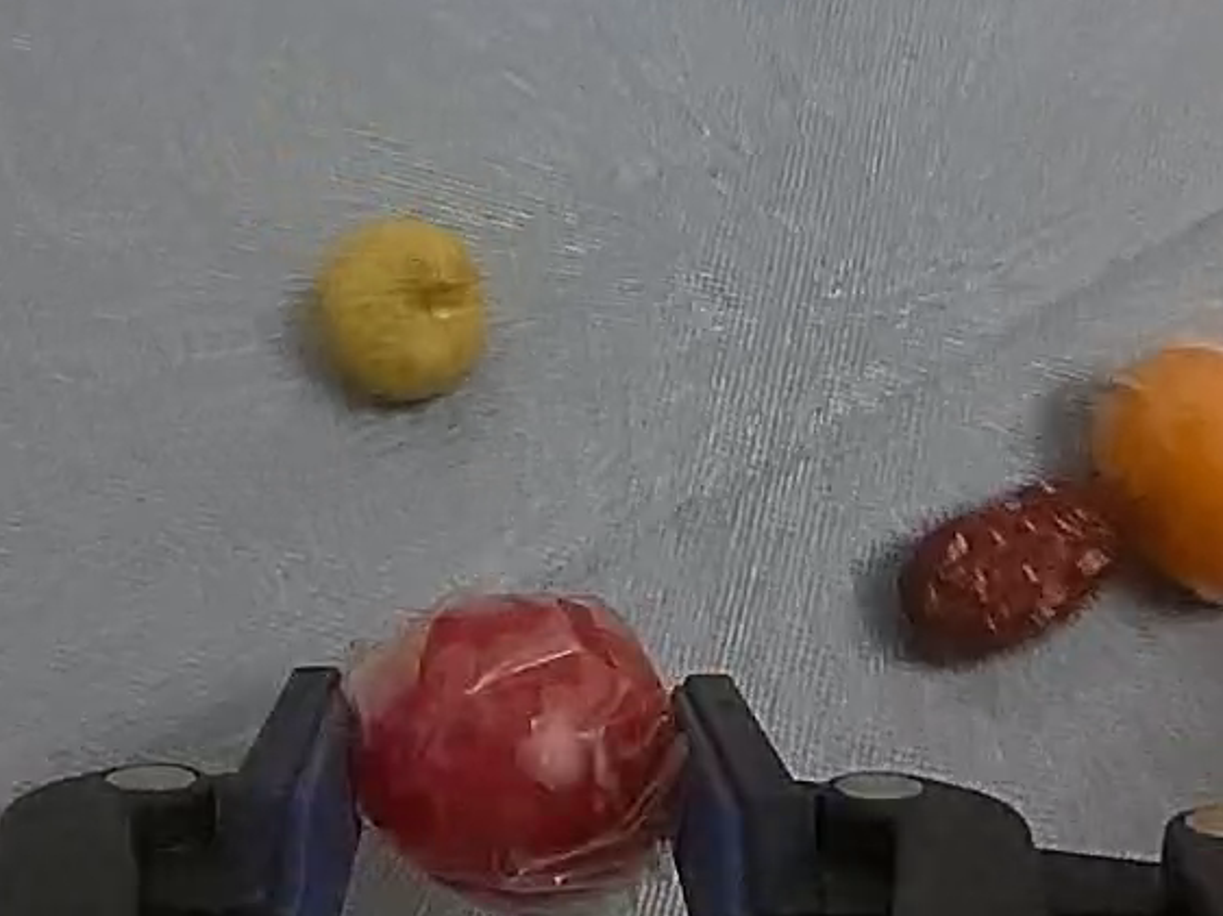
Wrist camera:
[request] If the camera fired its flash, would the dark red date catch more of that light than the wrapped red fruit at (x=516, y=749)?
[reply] no
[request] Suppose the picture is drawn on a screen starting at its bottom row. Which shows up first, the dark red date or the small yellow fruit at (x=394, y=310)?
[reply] the dark red date
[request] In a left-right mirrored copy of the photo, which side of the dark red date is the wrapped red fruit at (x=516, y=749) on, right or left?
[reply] right
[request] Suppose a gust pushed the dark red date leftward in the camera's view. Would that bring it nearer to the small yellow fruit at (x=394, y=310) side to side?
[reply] yes
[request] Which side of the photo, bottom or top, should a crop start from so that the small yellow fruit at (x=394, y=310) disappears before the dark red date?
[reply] top
